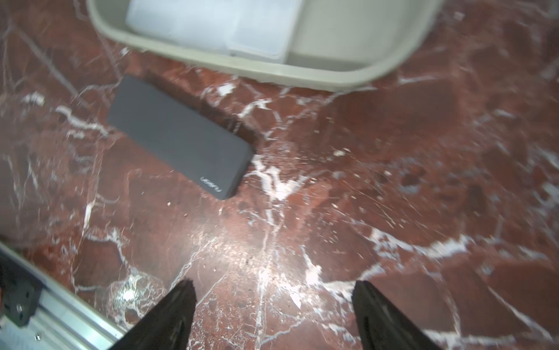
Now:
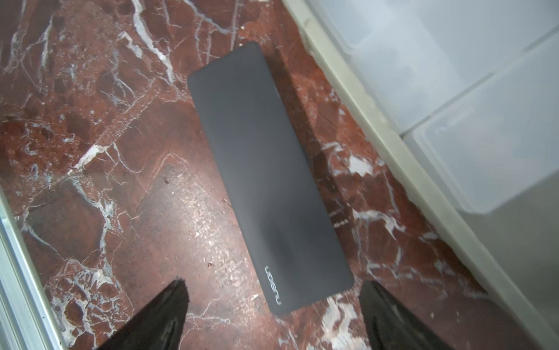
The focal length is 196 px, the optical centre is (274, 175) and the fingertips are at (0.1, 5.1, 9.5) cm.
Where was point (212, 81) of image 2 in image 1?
[118, 110]
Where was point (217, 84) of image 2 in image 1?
[121, 109]
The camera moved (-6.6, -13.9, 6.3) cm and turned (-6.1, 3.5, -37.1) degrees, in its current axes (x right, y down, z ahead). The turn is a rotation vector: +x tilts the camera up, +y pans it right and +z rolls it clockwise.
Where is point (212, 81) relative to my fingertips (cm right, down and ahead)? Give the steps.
In image 1: (118, 110)
Lens distortion: small
Without the rotation = (118, 110) rotated by (6.1, -3.5, 37.1) degrees = (174, -13)
Parallax in y = -13 − 81 = -94 px
Pixels from centre = -13 − 175 = -188 px
Depth = (focal length × move down − pixels from centre × move ahead) ÷ parallax = (196 × (-13.9) − (-188) × 6.3) ÷ (-94) = (-2724.4 − (-1184.4)) ÷ (-94) = -1540 ÷ (-94) = 16.4 cm
Right of the camera ≈ -5.1 cm
Down from the camera ≈ -7.3 cm
Offset = (right, down, depth) − fingertips = (-5.1, -7.3, 16.4) − (0.1, 5.1, 9.5) = (-5.2, -12.4, 6.9) cm
Between the fingers? no
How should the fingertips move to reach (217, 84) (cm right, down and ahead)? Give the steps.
In image 1: (121, 109)
Lens distortion: small
Without the rotation = (121, 109) rotated by (6.1, -3.5, 37.1) degrees = (177, -11)
Parallax in y = -11 − 84 = -95 px
Pixels from centre = -11 − 175 = -186 px
Depth = (focal length × move down − pixels from centre × move ahead) ÷ parallax = (196 × (-13.9) − (-186) × 6.3) ÷ (-95) = (-2724.4 − (-1171.8)) ÷ (-95) = -1552.6 ÷ (-95) = 16.3 cm
Right of the camera ≈ -4.7 cm
Down from the camera ≈ -7.1 cm
Offset = (right, down, depth) − fingertips = (-4.7, -7.1, 16.3) − (0.1, 5.1, 9.5) = (-4.8, -12.2, 6.8) cm
Between the fingers? no
